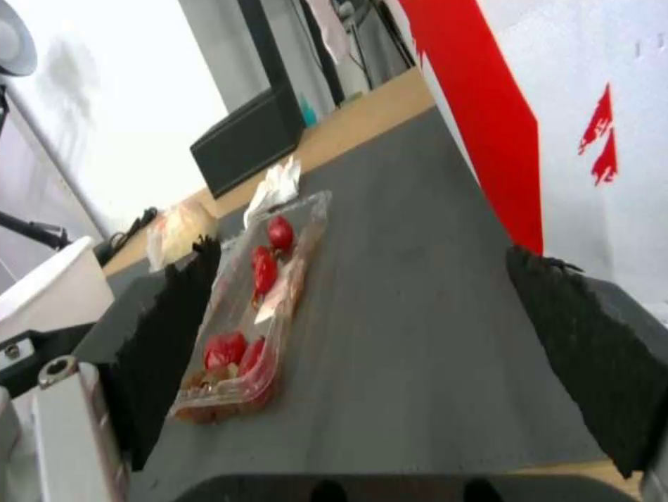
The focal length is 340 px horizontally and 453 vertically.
[request] Compute the depth of the spot at pixel <154, 244> in camera coordinates. (Unit: mm)
[reply] 472
[request] Which is nearer in depth, the spot at pixel <214, 229> or the spot at pixel <327, 69>?
[reply] spot at pixel <214, 229>
[request] checking depth order, the spot at pixel <82, 198> or the spot at pixel <337, 339> nearer the camera?
[reply] spot at pixel <337, 339>
[request] Not the pixel distance, the real one: how far is the spot at pixel <59, 177> from the spot at pixel <67, 219>, in mm?
[reply] 96
[request] Say the depth of the spot at pixel <67, 219>. (Unit: mm)
[reply] 1004
[request] What distance separates the spot at pixel <59, 177> from the camera, in mm?
[reply] 959
[request] Estimate the distance that separates the spot at pixel <214, 229> and the spot at pixel <82, 198>. (Unit: mm)
[reply] 775
